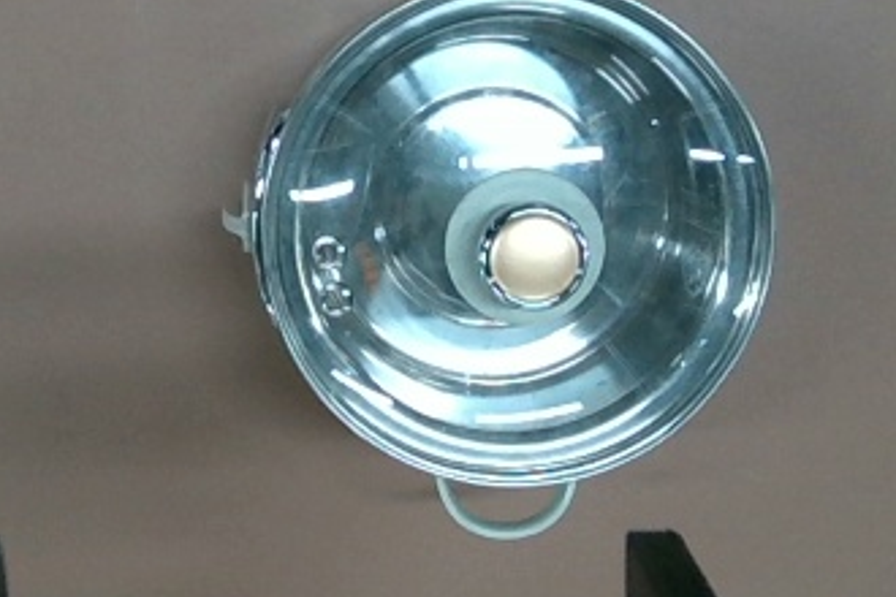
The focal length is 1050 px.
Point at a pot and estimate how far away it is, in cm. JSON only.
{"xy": [519, 251], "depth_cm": 44.2}
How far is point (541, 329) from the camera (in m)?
0.556
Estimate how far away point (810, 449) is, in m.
0.636
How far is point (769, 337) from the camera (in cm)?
63.0
